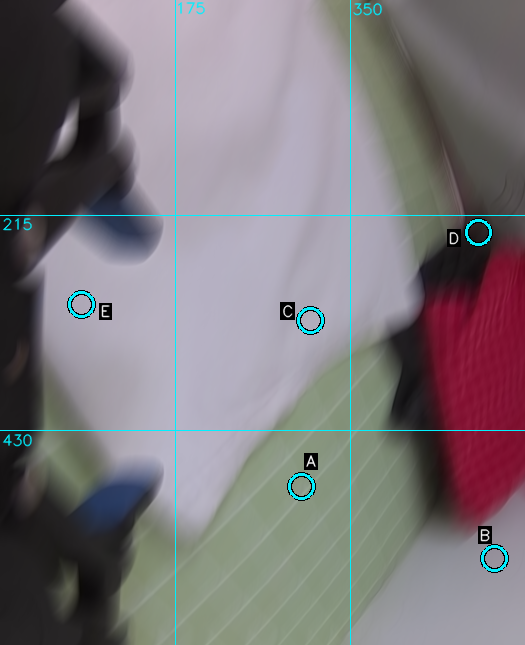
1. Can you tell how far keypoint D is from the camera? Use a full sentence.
The estimated depth of keypoint D from the camera is 48.4 cm.
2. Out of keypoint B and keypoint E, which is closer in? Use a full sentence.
Between keypoint B and keypoint E, the one closer to the camera is keypoint E.
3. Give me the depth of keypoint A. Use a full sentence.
Keypoint A sits 29.7 cm from the camera.
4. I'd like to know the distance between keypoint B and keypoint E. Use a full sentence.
A string stretched from keypoint B to keypoint E would measure 44.9 cm.
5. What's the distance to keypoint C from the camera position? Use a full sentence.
Measured from the camera, keypoint C is 29.8 cm away.
